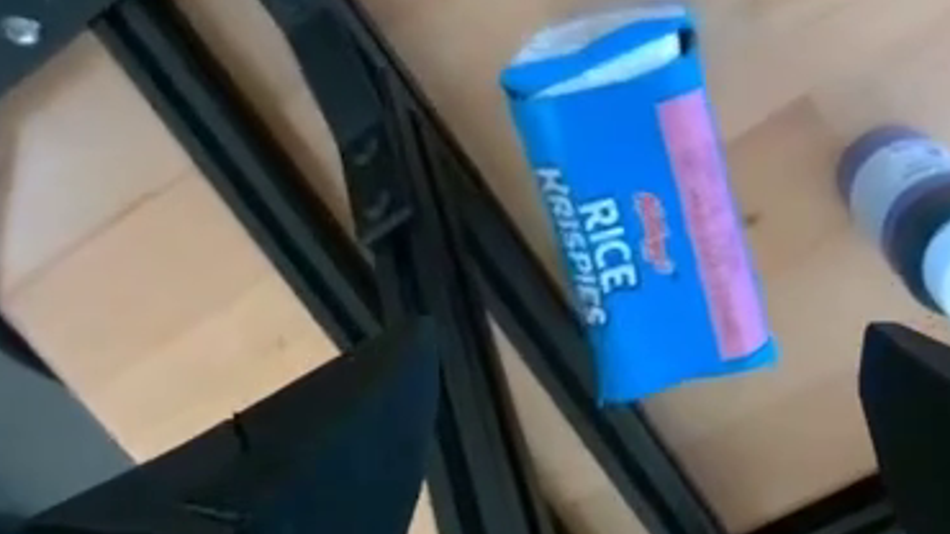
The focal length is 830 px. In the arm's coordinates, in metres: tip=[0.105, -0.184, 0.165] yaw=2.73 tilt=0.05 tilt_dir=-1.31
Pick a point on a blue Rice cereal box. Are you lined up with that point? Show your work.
Blue Rice cereal box: at (604, 78)
Spot straight below the gripper: (633, 230)
Error right in the picture ≈ -0.005 m
Error up in the picture ≈ 0.028 m
Picture right, in the arm's axes = (cos(yaw), sin(yaw)) = (cos(2.73), sin(2.73)) = (-0.916, 0.400)
Picture up, in the arm's axes = (-sin(yaw), cos(yaw)) = (-0.400, -0.916)
Move = error right × picture right + error up × picture up = -0.005 × (-0.916, 0.400) + 0.028 × (-0.400, -0.916) = (-0.007, -0.028) m
New position = tip + move = (0.105, -0.184) + (-0.007, -0.028) = (0.098, -0.212) m
Length of the move = √((-0.007)² + (-0.028)²) = 0.029 m
Lined up (within 0.02 m)? 0.029 ≥ 0.02, so no
